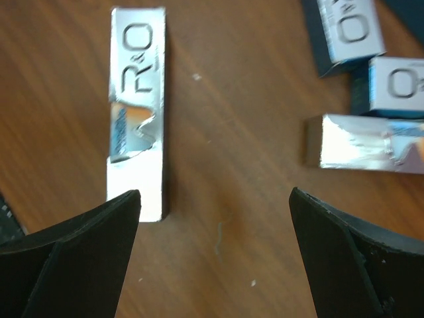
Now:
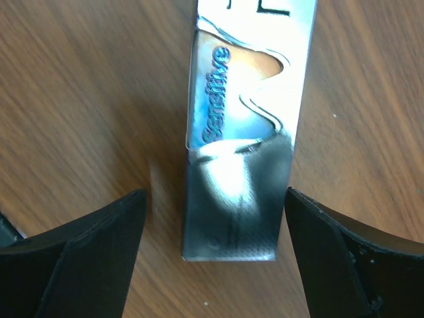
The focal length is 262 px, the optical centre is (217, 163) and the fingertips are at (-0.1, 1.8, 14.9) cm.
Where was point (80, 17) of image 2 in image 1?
[68, 106]
